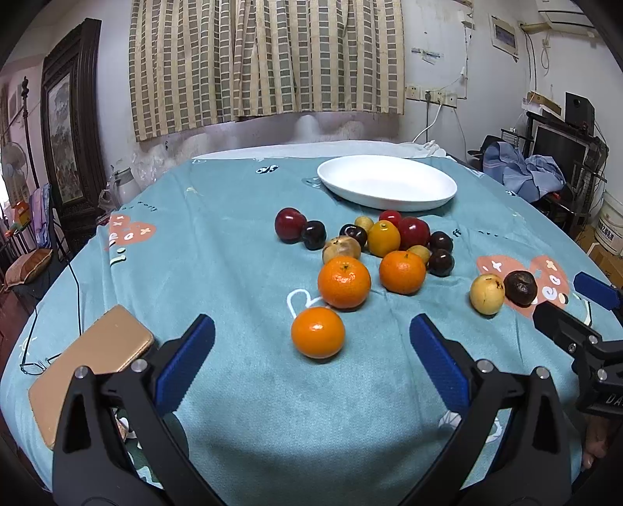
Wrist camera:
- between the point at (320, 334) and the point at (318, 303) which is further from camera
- the point at (318, 303)
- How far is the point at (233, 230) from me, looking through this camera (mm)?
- about 316 millimeters
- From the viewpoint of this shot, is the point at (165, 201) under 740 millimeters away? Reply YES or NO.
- YES
